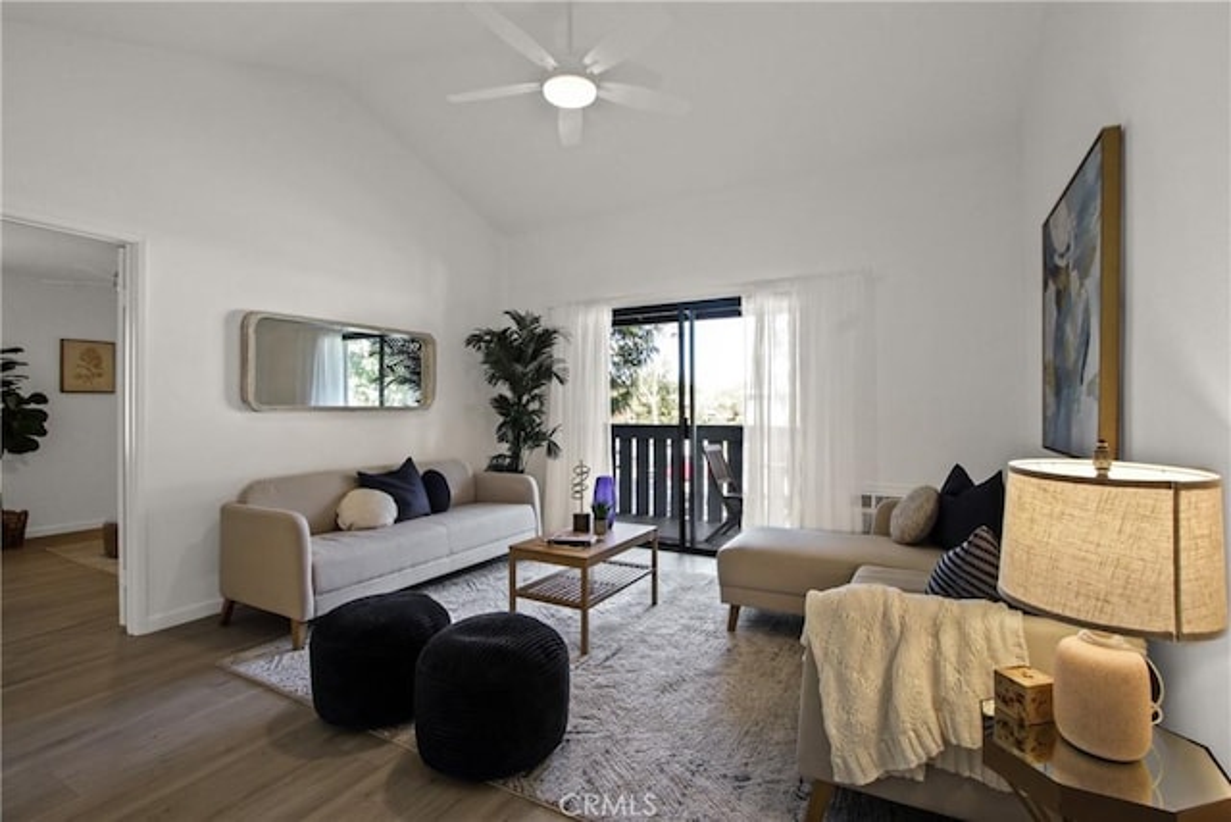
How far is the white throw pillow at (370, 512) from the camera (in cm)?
358.6
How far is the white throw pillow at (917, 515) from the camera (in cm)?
298.8
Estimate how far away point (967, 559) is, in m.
1.722
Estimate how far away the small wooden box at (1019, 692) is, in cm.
118.8
